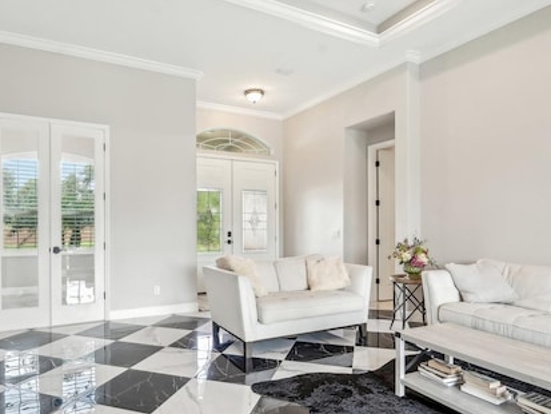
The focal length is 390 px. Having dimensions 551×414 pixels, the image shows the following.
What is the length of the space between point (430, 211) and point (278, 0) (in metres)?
2.84

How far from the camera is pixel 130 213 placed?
4.54 metres

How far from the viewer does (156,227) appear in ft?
15.5

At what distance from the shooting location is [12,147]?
3929 mm

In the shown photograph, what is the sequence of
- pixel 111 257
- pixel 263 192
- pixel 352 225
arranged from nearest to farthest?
pixel 111 257 < pixel 352 225 < pixel 263 192

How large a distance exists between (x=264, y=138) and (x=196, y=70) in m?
2.17

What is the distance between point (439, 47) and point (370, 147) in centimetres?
168

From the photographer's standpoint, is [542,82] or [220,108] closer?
[542,82]

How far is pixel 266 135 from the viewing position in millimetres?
6944

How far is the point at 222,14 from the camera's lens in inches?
146

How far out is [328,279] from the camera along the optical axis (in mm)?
3867

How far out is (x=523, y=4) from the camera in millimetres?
3834

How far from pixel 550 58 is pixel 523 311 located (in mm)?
2266

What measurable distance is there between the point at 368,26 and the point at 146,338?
4055 millimetres

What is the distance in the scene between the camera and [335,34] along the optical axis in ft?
13.8

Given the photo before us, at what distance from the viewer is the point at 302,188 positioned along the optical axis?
659 cm

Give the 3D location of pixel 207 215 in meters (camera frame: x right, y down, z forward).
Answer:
(-1.16, 0.16, 6.39)

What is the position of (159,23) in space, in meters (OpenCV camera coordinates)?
(-1.15, -1.79, 3.82)

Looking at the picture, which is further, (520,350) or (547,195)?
(547,195)

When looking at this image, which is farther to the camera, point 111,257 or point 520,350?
point 111,257

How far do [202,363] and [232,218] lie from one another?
3.72m

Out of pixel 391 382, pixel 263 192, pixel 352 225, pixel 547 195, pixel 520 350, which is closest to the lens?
pixel 520 350

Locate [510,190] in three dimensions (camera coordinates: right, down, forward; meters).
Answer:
(2.26, -0.15, 3.97)
